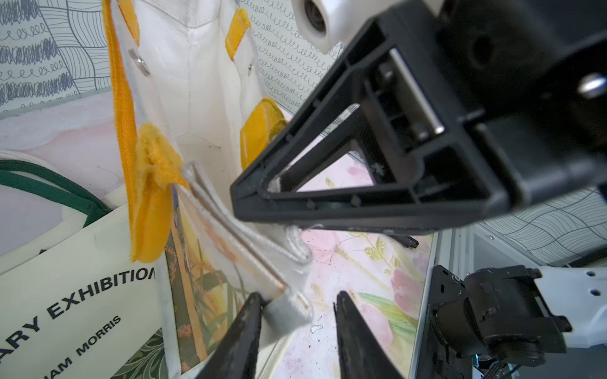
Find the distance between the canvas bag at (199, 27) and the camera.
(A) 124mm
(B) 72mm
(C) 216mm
(C) 216mm
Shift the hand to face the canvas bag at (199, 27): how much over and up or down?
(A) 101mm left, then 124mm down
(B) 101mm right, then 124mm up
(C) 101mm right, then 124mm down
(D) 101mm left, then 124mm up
(D) 101mm left, then 124mm up
